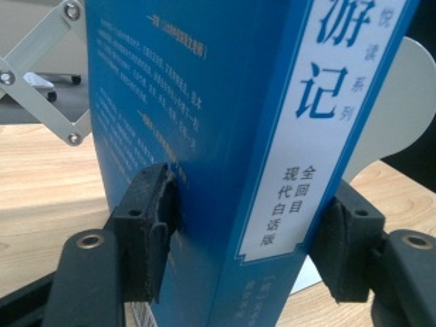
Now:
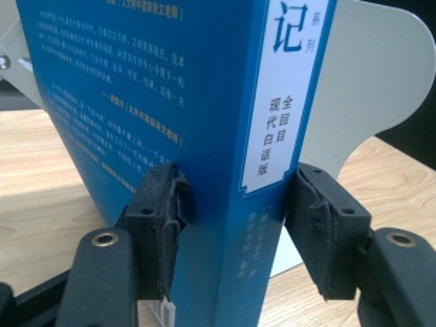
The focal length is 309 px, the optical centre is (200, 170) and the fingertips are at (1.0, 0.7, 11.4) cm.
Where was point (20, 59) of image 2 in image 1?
[27, 74]
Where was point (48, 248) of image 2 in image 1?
[42, 264]
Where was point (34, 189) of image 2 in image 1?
[32, 204]
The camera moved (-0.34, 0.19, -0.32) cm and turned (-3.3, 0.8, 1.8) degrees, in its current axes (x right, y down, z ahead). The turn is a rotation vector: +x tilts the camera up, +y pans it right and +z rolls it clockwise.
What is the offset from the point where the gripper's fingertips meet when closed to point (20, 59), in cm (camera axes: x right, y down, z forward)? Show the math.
In image 1: (27, 74)
Lens distortion: small
Without the rotation = (27, 74) rotated by (3.3, -0.8, -1.8) degrees = (15, 59)
Shift in x = 15 − 20 = -5 px, too small to triangulate
Depth ≈ 19.5 cm
Right of the camera ≈ -11.5 cm
Down from the camera ≈ -7.1 cm
Offset = (right, down, depth) − fingertips = (-11.5, -7.1, 19.5) − (1.0, 0.7, 11.4) = (-12.5, -7.8, 8.1) cm
Between the fingers? no
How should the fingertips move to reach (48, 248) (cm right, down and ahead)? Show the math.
In image 1: (42, 264)
Lens distortion: small
Without the rotation = (42, 264) rotated by (3.3, -0.8, -1.8) degrees = (42, 250)
Shift in x = 42 − 48 = -6 px, too small to triangulate
Depth ≈ 20.6 cm
Right of the camera = (x − centre x) × depth ÷ focal length = (48 − 200) × 20.6 ÷ 309 = -10.1 cm
Down from the camera = (y − centre y) × depth ÷ focal length = (248 − 170) × 20.6 ÷ 309 = 5.2 cm
Offset = (right, down, depth) − fingertips = (-10.1, 5.2, 20.6) − (1.0, 0.7, 11.4) = (-11.1, 4.5, 9.2) cm
Between the fingers? no
